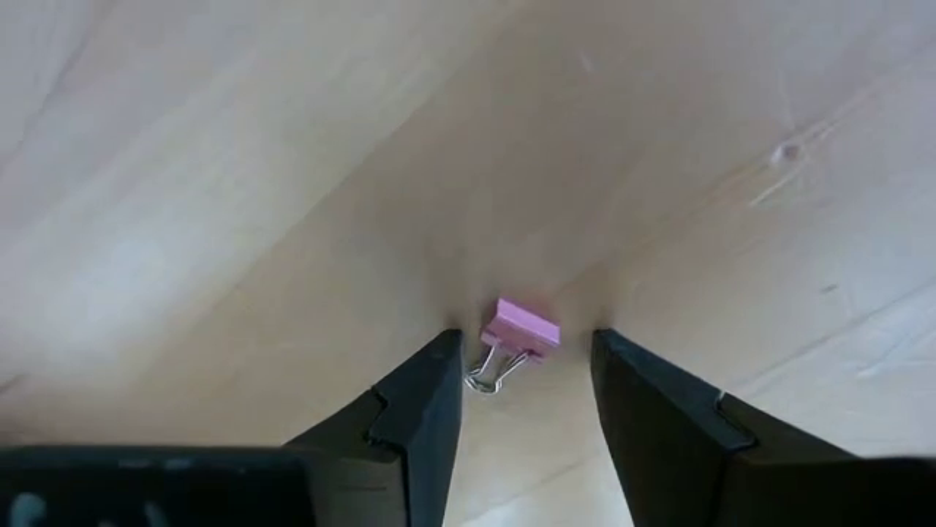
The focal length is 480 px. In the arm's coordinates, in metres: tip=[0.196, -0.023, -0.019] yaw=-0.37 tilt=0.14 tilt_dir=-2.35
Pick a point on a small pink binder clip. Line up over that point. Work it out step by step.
Small pink binder clip: pixel (521, 330)
Spot straight below the gripper: (516, 350)
Offset right in the picture ≈ 0.002 m
Offset up in the picture ≈ 0.007 m
Picture right, in the arm's axes = (cos(yaw), sin(yaw)) = (cos(-0.37), sin(-0.37)) = (0.932, -0.362)
Picture up, in the arm's axes = (-sin(yaw), cos(yaw)) = (0.362, 0.932)
Move = offset right × picture right + offset up × picture up = 0.002 × (0.932, -0.362) + 0.007 × (0.362, 0.932) = (0.004, 0.006) m
New position = tip + move = (0.196, -0.023) + (0.004, 0.006) = (0.200, -0.017) m
Distance to move = √(0.004² + 0.006²) = 0.007 m
Lined up before moving (within 0.02 m)? 0.007 < 0.02, so yes
